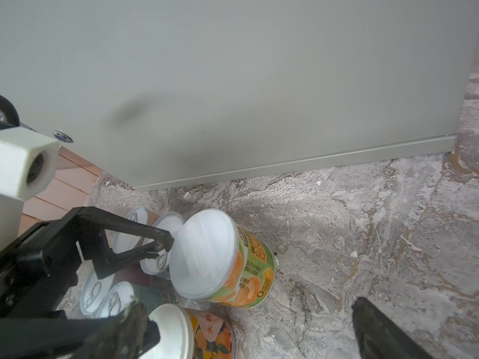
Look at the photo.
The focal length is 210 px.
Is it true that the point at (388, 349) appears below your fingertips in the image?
yes

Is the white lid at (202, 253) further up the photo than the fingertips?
yes

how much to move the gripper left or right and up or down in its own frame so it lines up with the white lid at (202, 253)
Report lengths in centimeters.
3.6 cm left / 4.4 cm down

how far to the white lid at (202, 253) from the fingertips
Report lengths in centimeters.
about 9.9 cm

